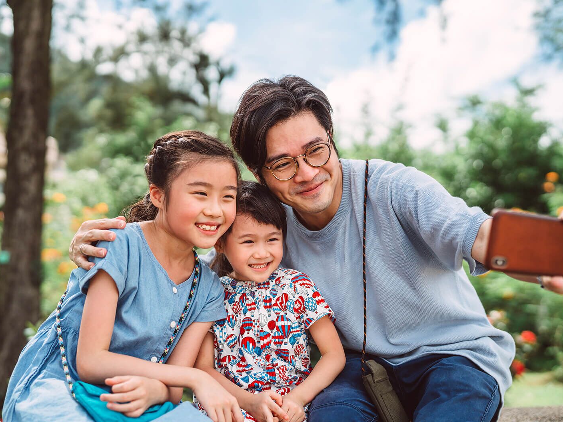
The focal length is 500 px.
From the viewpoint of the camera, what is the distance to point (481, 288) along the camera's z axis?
4354mm

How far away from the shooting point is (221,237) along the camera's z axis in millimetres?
2162

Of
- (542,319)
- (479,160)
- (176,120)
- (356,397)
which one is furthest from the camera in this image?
(176,120)

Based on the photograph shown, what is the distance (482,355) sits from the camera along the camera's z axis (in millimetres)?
1994

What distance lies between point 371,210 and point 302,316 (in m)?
0.55

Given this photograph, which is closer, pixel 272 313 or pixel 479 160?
pixel 272 313

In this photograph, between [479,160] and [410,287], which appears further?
[479,160]

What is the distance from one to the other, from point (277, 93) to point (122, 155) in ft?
13.7

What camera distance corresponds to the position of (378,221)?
2.15m

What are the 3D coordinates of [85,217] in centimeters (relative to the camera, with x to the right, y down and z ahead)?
(-188, 6, 479)

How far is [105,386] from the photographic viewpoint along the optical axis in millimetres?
1710

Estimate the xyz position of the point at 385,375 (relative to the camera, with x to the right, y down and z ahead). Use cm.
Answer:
(41, 65, 198)

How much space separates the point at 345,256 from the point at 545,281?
92cm

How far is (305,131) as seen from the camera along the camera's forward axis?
2109mm

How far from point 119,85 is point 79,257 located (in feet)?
27.7

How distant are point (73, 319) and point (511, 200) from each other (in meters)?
4.59

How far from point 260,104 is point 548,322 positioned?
3.51m

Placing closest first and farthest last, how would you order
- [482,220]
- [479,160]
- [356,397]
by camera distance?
[482,220], [356,397], [479,160]

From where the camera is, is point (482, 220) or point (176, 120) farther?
point (176, 120)

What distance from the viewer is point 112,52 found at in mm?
8330

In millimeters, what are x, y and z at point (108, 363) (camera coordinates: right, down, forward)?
(-578, 512, 1669)

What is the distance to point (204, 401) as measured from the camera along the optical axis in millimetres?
1707

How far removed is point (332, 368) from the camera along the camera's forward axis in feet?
6.61
